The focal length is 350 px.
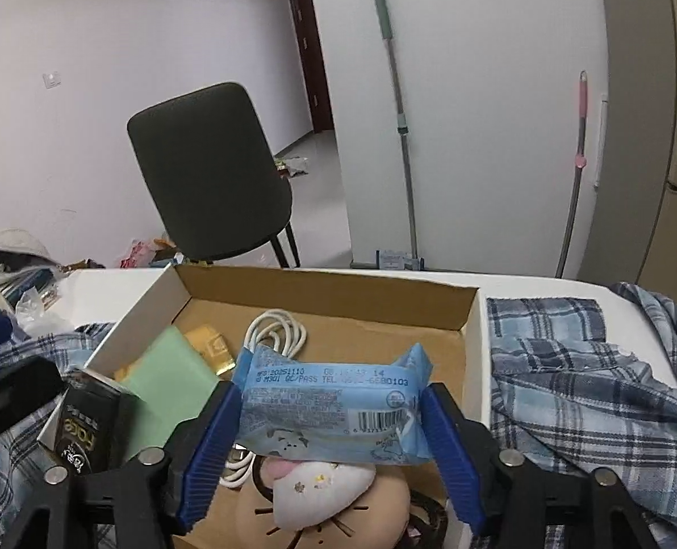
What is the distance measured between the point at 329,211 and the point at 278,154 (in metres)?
1.40

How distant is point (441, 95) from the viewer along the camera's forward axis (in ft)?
3.28

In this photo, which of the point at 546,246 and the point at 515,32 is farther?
the point at 546,246

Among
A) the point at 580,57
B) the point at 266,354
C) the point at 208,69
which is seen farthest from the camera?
the point at 208,69

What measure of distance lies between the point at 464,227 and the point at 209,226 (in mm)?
897

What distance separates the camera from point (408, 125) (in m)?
1.10

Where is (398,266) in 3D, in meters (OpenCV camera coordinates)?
(0.251, -0.035, 1.439)

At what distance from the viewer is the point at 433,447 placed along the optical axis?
3.71 inches

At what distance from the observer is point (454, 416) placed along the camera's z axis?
0.09m

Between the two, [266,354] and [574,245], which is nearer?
[266,354]

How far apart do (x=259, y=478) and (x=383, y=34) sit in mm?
1176

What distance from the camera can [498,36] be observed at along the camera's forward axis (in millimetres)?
812

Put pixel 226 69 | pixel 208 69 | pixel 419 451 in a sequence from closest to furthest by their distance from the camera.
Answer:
pixel 419 451 → pixel 208 69 → pixel 226 69

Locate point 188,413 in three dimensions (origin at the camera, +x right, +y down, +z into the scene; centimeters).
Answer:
(-8.0, 7.3, 16.3)

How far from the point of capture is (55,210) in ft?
4.12

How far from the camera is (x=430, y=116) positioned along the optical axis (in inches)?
41.57

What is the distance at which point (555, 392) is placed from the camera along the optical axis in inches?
6.87

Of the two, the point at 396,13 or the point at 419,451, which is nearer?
the point at 419,451

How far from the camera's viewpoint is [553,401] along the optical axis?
16.5cm

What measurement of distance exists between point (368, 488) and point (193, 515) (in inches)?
3.40

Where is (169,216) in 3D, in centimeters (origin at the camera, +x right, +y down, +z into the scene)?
(-51.8, -18.5, 97.9)

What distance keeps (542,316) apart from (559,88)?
3.383 feet

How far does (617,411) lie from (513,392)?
0.226 feet
